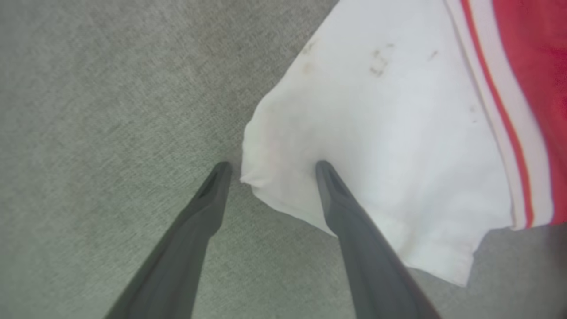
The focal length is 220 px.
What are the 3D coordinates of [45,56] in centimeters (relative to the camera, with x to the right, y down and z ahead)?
(-11.0, -4.6, 9.5)

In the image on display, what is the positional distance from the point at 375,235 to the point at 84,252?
14.2 cm

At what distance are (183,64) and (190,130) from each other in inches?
1.17

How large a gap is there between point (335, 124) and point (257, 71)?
0.151 ft

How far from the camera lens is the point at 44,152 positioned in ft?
0.33

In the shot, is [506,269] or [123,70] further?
[506,269]

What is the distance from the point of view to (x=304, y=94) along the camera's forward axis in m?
0.10

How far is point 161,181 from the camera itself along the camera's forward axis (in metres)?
0.10

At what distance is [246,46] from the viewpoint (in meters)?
0.09

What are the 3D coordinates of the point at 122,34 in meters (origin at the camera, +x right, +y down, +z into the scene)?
(-0.070, -0.053, 0.093)

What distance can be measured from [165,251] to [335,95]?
0.306 ft

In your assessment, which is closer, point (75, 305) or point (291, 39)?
point (291, 39)

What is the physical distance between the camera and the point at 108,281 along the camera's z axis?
0.11m

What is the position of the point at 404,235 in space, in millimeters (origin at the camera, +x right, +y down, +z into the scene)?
(67, 44, 116)

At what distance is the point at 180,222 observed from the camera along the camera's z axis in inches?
2.74

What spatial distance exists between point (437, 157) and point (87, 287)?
0.20 metres

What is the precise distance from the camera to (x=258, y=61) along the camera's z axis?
0.311 feet

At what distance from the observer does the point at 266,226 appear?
0.354 feet

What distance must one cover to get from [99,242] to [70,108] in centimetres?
6.8

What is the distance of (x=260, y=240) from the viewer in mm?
109
